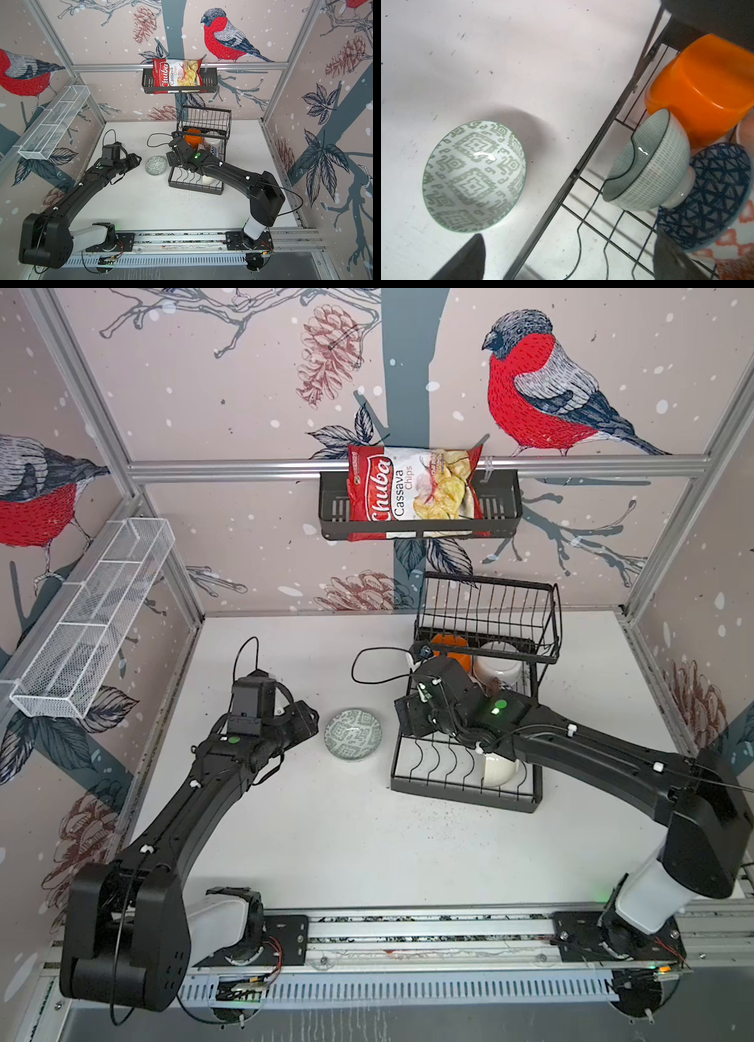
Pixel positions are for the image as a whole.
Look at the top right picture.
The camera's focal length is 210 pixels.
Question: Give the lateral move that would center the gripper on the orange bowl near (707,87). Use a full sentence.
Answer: The left/right gap between the gripper fingers and the orange bowl near (707,87) measures 142 mm to the right.

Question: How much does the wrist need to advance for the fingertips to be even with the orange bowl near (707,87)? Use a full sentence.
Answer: The gripper's remaining advance to be level with the orange bowl near (707,87) is 141 mm.

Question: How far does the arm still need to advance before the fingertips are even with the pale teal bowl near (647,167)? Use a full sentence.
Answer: The axial distance from the jaws to the pale teal bowl near (647,167) is 77 mm.

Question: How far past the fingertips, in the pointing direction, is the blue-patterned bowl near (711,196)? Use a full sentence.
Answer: Along where the gripper points, the separation between its tips and the blue-patterned bowl near (711,196) is 86 mm.

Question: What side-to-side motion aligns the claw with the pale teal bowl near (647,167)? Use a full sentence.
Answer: I need to move sideways to line up with the pale teal bowl near (647,167), and the move is 66 mm to the right.

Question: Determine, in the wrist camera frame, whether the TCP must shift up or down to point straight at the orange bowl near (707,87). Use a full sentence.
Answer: Aiming the end effector at the orange bowl near (707,87) requires, in the camera image, a move up.

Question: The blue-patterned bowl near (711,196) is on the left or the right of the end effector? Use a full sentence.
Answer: In the photo, the blue-patterned bowl near (711,196) is found to the right of the gripper.

